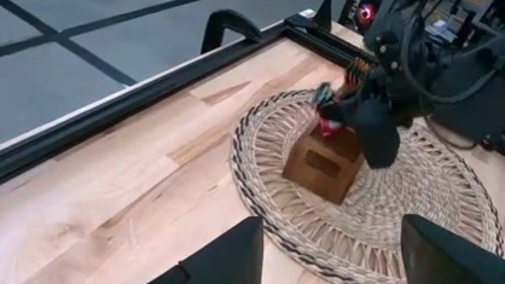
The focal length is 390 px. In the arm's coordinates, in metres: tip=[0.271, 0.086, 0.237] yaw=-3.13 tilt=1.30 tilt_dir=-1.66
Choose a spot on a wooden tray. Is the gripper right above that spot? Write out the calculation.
Wooden tray: at (323, 168)
Where the gripper would land: below the picture
Error right in the picture ≈ 0.074 m
Error up in the picture ≈ 0.277 m
Picture right, in the arm's axes = (cos(yaw), sin(yaw)) = (cos(-3.13), sin(-3.13)) = (-1.000, -0.012)
Picture up, in the arm's axes = (-sin(yaw), cos(yaw)) = (0.012, -1.000)
Move = error right × picture right + error up × picture up = 0.074 × (-1.000, -0.012) + 0.277 × (0.012, -1.000) = (-0.071, -0.278) m
New position = tip + move = (0.271, 0.086) + (-0.071, -0.278) = (0.200, -0.192) m
Distance to move = √((-0.071)² + (-0.278)²) = 0.287 m
Lined up (within 0.02 m)? 0.287 ≥ 0.02, so no
